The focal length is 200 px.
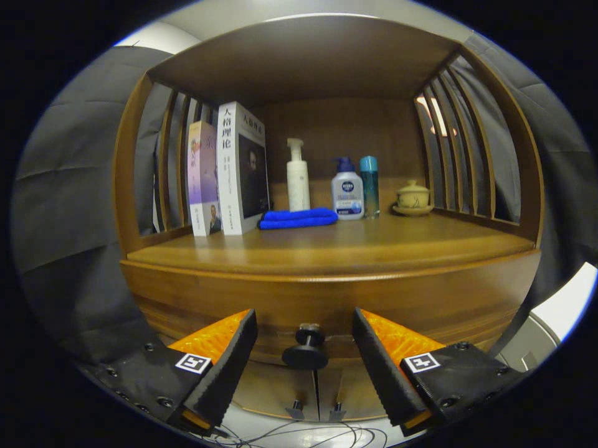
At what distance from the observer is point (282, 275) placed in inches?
6.41

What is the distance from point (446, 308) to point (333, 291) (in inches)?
4.37

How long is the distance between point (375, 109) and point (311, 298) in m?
0.533

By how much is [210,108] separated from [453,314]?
25.94 inches

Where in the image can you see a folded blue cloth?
(297, 218)

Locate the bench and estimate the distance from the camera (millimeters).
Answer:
[342, 245], 217 millimeters

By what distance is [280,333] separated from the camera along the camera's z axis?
16.1cm

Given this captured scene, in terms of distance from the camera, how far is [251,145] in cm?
37.0

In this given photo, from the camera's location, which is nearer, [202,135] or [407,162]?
[202,135]

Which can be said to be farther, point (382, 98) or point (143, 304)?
point (382, 98)

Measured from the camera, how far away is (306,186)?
403 millimetres

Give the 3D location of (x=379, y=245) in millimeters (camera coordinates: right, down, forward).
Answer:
(84, 26, 202)

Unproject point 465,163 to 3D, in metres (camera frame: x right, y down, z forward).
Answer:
(0.302, -0.134, 0.267)

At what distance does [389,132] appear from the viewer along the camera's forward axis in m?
0.435

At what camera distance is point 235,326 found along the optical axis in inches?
4.52

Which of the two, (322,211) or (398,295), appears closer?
(398,295)

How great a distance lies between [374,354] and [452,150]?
1.330 ft

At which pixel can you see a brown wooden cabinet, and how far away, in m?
(329, 292), 0.149 m

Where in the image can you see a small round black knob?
[307, 350]

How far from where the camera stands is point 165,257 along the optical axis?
0.207 meters

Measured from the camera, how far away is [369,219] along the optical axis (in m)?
0.370
